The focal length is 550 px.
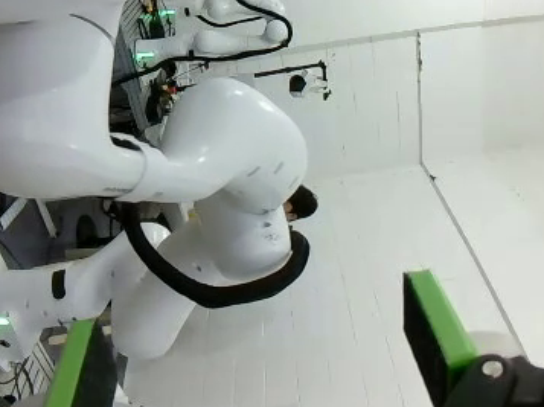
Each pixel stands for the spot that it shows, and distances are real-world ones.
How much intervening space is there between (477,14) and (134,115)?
256.5 cm

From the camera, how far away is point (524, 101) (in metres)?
3.876

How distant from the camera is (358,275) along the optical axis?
131.34 inches

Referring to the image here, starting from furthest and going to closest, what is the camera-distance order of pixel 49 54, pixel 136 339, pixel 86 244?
pixel 86 244, pixel 136 339, pixel 49 54

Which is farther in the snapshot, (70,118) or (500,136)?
(500,136)

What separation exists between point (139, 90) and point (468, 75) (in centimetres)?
253.1

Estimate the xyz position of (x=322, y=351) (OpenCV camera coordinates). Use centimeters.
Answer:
(27.6, 79.5, 289.8)

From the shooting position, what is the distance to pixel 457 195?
3.775 metres

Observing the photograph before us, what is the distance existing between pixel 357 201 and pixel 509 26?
169.8 cm

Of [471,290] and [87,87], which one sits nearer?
[87,87]

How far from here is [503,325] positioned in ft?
8.968

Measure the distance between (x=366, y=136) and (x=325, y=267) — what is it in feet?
3.779

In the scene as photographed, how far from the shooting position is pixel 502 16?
11.645 feet

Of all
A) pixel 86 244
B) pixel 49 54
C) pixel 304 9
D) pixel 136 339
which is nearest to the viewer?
pixel 49 54

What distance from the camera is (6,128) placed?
12.15 inches

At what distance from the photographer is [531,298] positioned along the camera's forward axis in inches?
111.44

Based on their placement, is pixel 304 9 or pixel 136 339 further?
pixel 304 9

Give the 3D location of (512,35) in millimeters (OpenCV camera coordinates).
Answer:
(1766, -1171, 3624)

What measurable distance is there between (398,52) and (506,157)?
120.1cm

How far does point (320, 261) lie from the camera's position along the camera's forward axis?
11.551ft

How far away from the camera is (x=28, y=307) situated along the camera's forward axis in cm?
86.3

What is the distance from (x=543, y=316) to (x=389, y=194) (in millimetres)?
1569

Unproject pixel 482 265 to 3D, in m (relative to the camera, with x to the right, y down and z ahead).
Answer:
(1.254, 0.387, 3.134)
